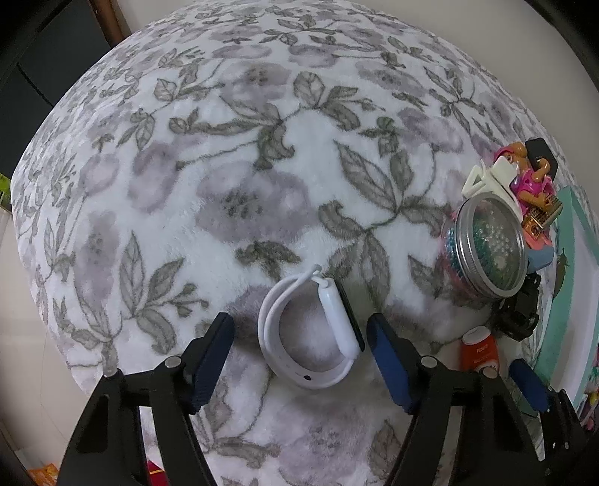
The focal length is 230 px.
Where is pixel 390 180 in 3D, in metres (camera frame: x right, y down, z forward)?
(0.062, -0.052, 0.141)

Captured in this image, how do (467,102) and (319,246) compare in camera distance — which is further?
(467,102)

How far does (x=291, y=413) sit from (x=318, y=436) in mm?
25

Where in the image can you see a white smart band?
[310,336]

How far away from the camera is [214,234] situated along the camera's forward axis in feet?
0.43

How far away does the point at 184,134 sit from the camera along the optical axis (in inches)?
5.74

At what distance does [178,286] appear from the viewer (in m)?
0.12

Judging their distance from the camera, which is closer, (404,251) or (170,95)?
(404,251)

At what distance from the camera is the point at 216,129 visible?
0.15 metres

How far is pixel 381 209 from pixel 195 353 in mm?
129

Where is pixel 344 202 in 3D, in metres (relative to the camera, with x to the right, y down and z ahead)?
(0.028, -0.033, 0.137)

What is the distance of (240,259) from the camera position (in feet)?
0.42

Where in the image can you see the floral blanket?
(232, 186)

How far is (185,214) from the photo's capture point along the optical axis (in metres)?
0.13

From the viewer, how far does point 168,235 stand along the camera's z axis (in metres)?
0.13

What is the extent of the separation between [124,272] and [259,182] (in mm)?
112

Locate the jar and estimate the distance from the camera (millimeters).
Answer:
[486, 243], 106 millimeters

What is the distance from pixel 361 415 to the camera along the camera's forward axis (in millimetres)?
113

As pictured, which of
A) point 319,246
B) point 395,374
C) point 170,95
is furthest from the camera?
point 170,95
